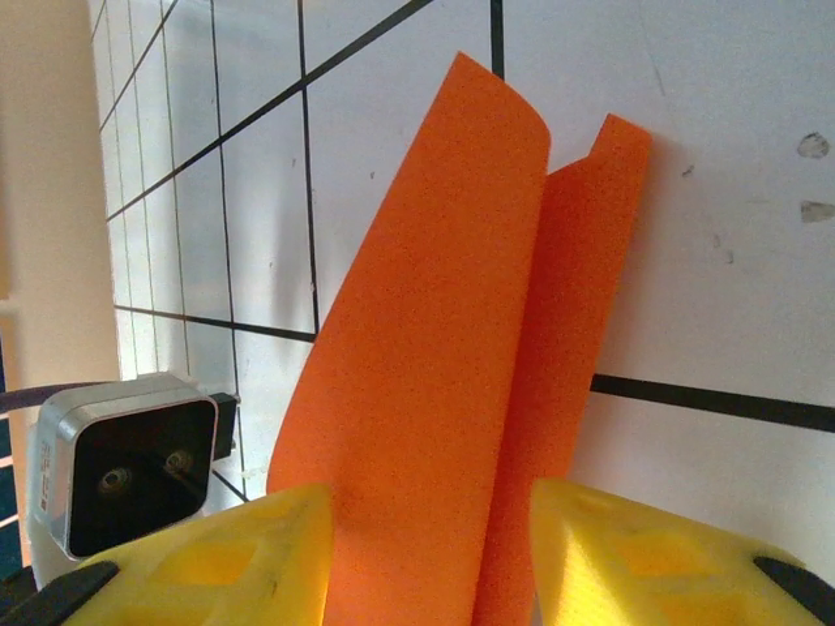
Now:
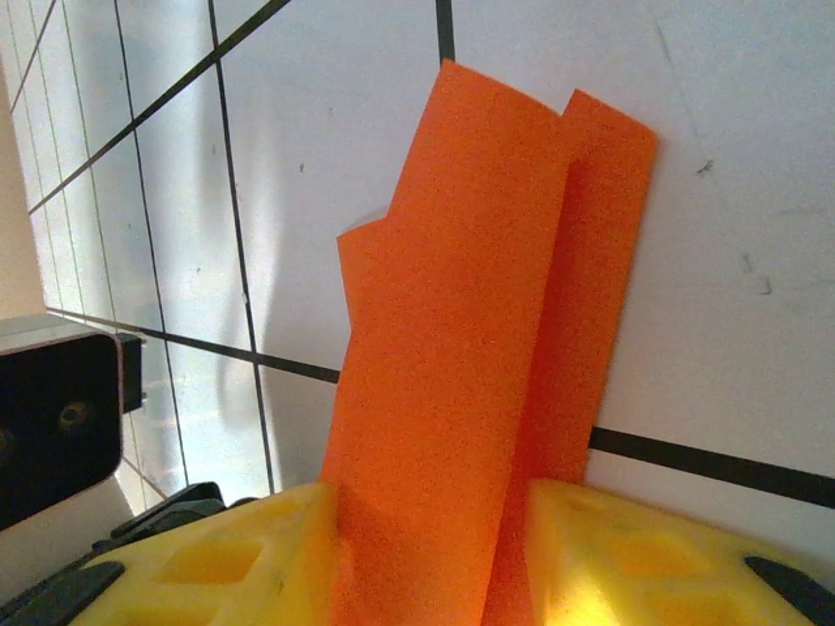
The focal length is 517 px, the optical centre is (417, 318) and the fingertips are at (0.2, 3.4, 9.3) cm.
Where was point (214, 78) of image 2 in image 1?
[299, 102]
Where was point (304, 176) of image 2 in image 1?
[374, 183]
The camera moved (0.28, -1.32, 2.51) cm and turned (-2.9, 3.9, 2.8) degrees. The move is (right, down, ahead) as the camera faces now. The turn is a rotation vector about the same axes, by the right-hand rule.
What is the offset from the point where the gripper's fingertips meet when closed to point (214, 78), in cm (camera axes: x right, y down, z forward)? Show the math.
Same point in image 1: (299, 102)
Lens distortion: small
Without the rotation = (299, 102) rotated by (2.9, -3.9, -2.8) degrees = (247, 73)
Disparity in x = 247 - 214 = 33 px
Pixels from centre = 247 - 417 = -170 px
Depth = (focal length × move right - pixels from centre × move ahead) / disparity = (517 × 0.28 - (-170) × 2.51) / 33 = (144.76 - (-426.7)) / 33 = 571.46 / 33 = 17.3 cm
Right of the camera = (x - centre x) × depth / focal length = (214 - 417) × 17.3 / 517 = -6.8 cm
Down from the camera = (y - centre y) × depth / focal length = (78 - 318) × 17.3 / 517 = -8.0 cm
Offset = (right, down, depth) - fingertips = (-6.8, -8.0, 17.3) - (0.2, 3.4, 9.3) = (-7.0, -11.4, 8.0) cm
Between the fingers? no
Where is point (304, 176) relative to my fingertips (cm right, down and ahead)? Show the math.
Same point in image 1: (374, 183)
Lens distortion: small
Without the rotation = (374, 183) rotated by (2.9, -3.9, -2.8) degrees = (330, 157)
Disparity in x = 330 - 304 = 26 px
Pixels from centre = 330 - 417 = -87 px
Depth = (focal length × move right - pixels from centre × move ahead) / disparity = (517 × 0.28 - (-87) × 2.51) / 26 = (144.76 - (-218.37)) / 26 = 363.13 / 26 = 14.0 cm
Right of the camera = (x - centre x) × depth / focal length = (304 - 417) × 14.0 / 517 = -3.1 cm
Down from the camera = (y - centre y) × depth / focal length = (176 - 318) × 14.0 / 517 = -3.8 cm
Offset = (right, down, depth) - fingertips = (-3.1, -3.8, 14.0) - (0.2, 3.4, 9.3) = (-3.3, -7.2, 4.7) cm
Between the fingers? no
